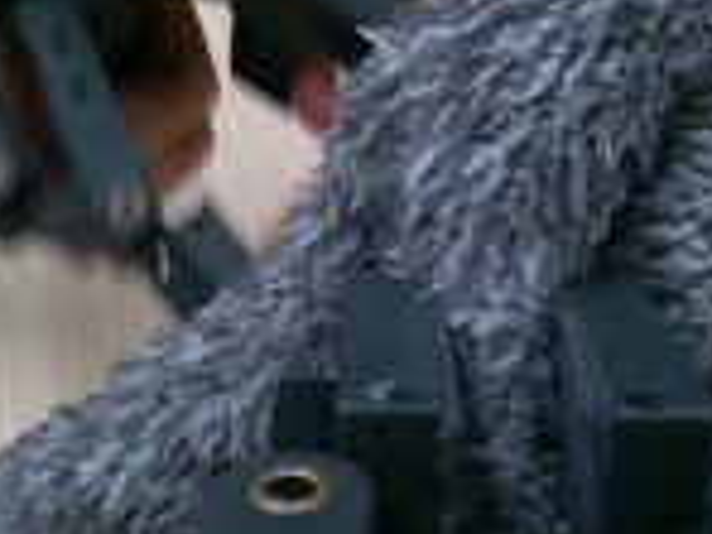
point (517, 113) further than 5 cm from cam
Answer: Yes.
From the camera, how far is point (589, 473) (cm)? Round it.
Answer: 8 cm.
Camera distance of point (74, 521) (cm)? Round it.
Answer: 9 cm.
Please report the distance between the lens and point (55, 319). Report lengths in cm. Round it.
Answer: 34 cm.
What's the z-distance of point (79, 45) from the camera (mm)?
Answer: 183 mm.
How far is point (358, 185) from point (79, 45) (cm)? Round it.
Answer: 11 cm.
